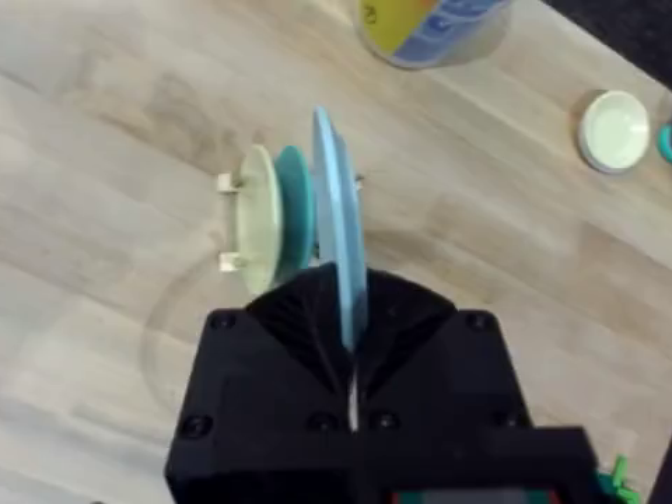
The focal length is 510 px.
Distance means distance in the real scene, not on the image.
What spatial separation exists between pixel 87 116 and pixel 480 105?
0.360 meters

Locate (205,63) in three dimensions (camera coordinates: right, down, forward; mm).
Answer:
(-113, -164, 445)

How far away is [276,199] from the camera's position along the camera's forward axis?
13.43 inches

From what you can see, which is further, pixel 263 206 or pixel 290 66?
pixel 290 66

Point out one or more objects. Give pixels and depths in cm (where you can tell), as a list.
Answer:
- white lid (615,129): 52.4 cm
- yellow plate (261,223): 38.7 cm
- light blue plate (340,223)
- rack (230,185): 43.5 cm

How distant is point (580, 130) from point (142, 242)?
0.438 metres

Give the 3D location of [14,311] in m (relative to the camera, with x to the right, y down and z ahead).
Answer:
(-0.256, 0.048, 0.415)

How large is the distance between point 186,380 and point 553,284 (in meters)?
0.372

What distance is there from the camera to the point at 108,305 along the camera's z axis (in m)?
0.431

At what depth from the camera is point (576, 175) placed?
1.748 feet

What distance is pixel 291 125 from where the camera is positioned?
0.463 m

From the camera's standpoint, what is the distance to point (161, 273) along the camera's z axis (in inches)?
17.33

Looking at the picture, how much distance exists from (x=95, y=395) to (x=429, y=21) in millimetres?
401

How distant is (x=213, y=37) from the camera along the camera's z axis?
17.55 inches

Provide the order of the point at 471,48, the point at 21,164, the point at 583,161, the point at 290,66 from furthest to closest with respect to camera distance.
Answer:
the point at 583,161 > the point at 471,48 > the point at 290,66 > the point at 21,164

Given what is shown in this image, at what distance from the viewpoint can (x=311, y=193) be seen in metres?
0.346

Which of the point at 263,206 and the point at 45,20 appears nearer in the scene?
the point at 263,206

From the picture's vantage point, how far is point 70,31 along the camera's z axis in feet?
1.378
